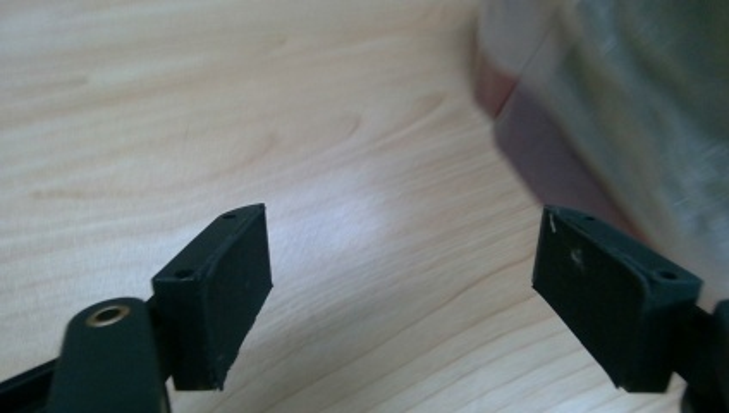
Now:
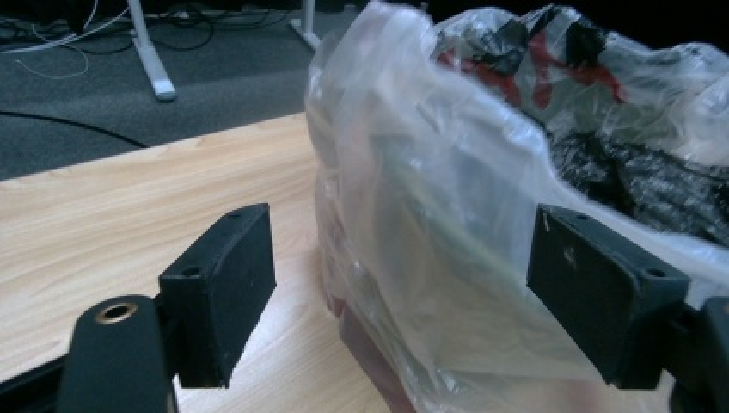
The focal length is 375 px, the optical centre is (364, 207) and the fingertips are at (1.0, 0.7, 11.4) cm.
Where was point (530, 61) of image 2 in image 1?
out of view
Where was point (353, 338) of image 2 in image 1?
[520, 144]
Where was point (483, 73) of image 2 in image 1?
out of view
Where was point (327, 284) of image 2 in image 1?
[491, 51]
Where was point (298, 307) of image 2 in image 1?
[426, 98]
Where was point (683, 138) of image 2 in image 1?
out of view
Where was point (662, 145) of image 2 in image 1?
out of view
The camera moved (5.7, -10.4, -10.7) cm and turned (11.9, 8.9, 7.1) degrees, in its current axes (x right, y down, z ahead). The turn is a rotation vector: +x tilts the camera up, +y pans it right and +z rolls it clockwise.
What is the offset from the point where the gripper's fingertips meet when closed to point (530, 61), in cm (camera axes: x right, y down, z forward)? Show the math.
In image 1: out of view, so can't triangulate
Depth: about 23.8 cm
Right of the camera = (x - centre x) * depth / focal length = (530 - 364) * 23.8 / 375 = 10.5 cm
Down from the camera = (y - centre y) * depth / focal length = (61 - 207) * 23.8 / 375 = -9.3 cm
From the fingertips = (right, down, depth) - fingertips = (10.5, -9.3, 23.8) - (1.0, 0.7, 11.4) = (9.5, -10.0, 12.4) cm
Between the fingers? no
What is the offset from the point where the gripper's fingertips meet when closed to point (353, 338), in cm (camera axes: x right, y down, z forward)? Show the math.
In image 1: (520, 144)
Lens distortion: small
Corrected for the turn = (520, 144) rotated by (-11.9, -8.9, -7.1) degrees = (450, 209)
Disparity in y = 209 - 338 = -129 px
Pixels from centre = 209 - 207 = 2 px
Depth = (focal length * move down - pixels from centre * move ahead) / disparity = (375 * (-10.4) - 2 * (-10.7)) / (-129) = (-3900 - (-21.4)) / (-129) = -3878.6 / (-129) = 30.1 cm
Right of the camera = (x - centre x) * depth / focal length = (353 - 364) * 30.1 / 375 = -0.9 cm
Down from the camera = (y - centre y) * depth / focal length = (338 - 207) * 30.1 / 375 = 10.5 cm
From the fingertips = (right, down, depth) - fingertips = (-0.9, 10.5, 30.1) - (1.0, 0.7, 11.4) = (-1.9, 9.8, 18.7) cm
Between the fingers? no
